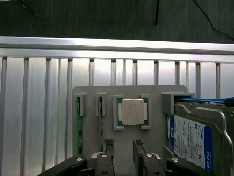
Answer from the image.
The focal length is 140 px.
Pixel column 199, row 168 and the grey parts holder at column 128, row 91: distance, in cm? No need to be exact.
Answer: 18
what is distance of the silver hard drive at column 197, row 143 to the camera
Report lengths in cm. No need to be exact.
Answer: 16
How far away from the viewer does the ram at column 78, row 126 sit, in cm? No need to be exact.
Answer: 23
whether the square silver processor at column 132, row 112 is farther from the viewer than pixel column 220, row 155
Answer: yes
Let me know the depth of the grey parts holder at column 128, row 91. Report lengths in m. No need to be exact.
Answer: 0.26
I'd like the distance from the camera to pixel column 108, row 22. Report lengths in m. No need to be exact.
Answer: 1.12
